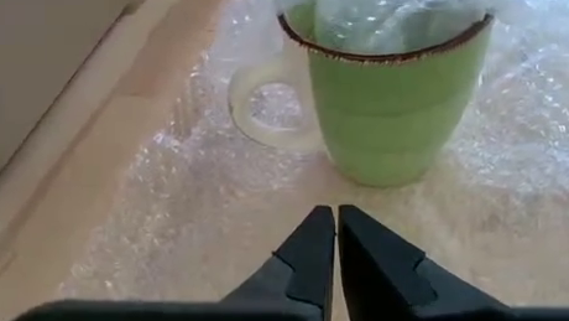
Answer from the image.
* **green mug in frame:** yes
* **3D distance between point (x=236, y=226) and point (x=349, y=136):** 8.3 centimeters
